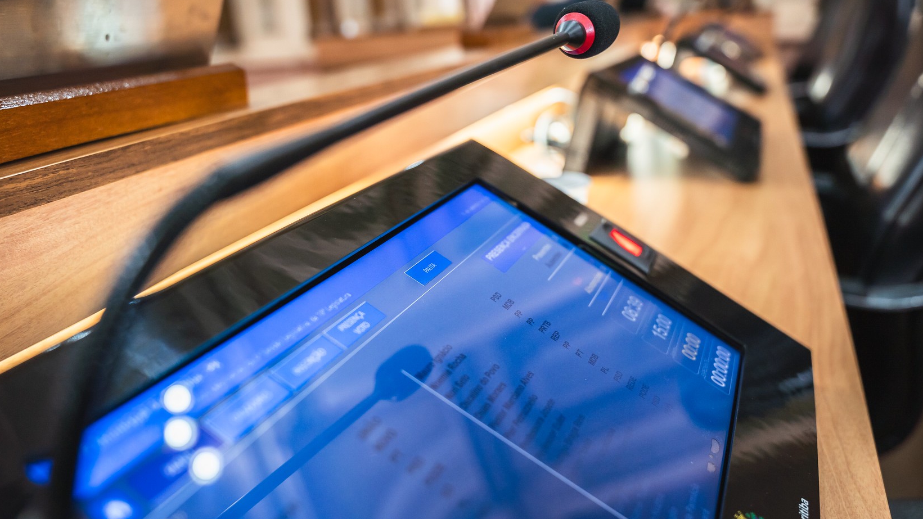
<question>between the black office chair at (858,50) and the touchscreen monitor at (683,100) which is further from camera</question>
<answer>The black office chair is farther.</answer>
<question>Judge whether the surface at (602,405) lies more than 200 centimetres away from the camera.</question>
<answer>No</answer>
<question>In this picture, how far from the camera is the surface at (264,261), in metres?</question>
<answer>It's about 0.77 metres away.</answer>
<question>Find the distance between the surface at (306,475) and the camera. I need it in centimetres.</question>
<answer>About 69 centimetres from the camera.</answer>
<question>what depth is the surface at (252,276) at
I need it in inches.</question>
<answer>It's about 30 inches away.</answer>
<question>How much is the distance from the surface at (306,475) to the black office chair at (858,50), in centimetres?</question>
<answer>Roughly 240 centimetres in a straight line.</answer>
